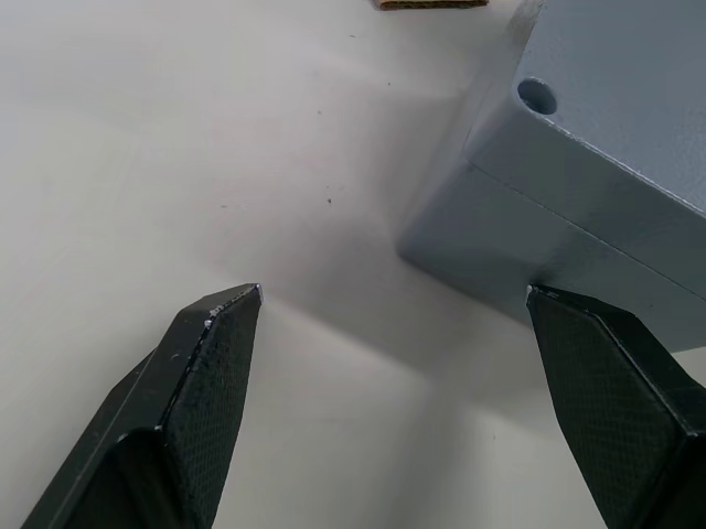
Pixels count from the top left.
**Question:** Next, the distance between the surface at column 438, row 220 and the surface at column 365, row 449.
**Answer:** about 0.052 m

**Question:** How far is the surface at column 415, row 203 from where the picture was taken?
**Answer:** about 0.116 m

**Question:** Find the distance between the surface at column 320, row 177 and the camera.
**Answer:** about 0.118 m

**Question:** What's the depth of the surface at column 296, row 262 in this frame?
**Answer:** about 0.107 m

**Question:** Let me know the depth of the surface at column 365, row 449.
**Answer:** about 0.094 m

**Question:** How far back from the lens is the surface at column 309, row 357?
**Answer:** about 0.098 m

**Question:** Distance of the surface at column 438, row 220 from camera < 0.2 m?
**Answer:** yes

